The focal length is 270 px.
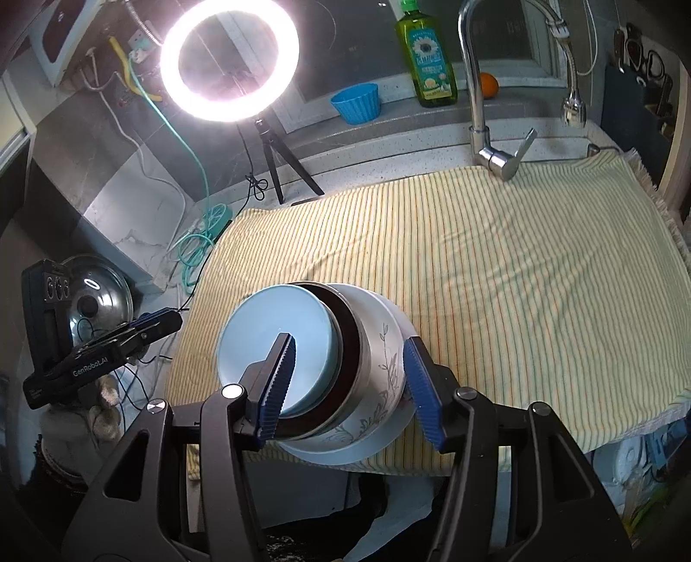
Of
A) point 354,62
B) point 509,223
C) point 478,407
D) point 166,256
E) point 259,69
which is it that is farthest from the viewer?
point 166,256

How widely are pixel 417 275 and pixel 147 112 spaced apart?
0.772 meters

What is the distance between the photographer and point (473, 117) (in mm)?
331

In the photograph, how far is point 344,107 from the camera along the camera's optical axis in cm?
49.1

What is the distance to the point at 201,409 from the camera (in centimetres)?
6.6

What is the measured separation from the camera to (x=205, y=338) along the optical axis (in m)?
0.408

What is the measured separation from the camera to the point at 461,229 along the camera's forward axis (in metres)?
0.338

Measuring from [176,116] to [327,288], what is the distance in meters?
0.648

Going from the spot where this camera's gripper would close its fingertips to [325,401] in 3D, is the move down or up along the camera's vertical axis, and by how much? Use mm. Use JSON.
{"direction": "down", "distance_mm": 54}

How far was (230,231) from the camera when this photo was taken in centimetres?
55.8

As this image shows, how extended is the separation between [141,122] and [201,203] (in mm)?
343

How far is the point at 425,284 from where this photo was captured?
31.6 cm

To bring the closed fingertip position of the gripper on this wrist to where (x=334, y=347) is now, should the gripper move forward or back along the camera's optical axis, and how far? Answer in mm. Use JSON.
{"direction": "forward", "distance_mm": 56}

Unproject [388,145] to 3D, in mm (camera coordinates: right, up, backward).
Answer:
(92, 283, -538)

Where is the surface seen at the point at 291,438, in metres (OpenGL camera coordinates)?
(-0.041, -0.122, -0.169)

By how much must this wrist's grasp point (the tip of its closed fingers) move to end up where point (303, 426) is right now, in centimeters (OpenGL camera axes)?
(-3.2, -7.4, -4.0)

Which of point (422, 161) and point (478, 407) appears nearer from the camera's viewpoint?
point (478, 407)

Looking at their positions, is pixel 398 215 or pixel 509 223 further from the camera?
pixel 398 215

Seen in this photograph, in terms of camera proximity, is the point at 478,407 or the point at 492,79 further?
the point at 492,79

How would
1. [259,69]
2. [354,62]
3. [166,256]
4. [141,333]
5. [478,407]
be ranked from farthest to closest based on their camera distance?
[166,256] > [354,62] > [259,69] > [141,333] > [478,407]

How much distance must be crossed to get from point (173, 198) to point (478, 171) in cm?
80.9

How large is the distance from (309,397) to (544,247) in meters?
0.324

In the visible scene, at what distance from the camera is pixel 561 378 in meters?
0.194

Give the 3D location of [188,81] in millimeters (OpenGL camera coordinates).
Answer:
(-303, 368, -339)

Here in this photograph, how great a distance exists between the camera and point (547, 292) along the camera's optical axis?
24.7 centimetres

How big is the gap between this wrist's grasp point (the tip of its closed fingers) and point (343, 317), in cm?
8.3

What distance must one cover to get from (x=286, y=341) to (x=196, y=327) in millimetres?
414
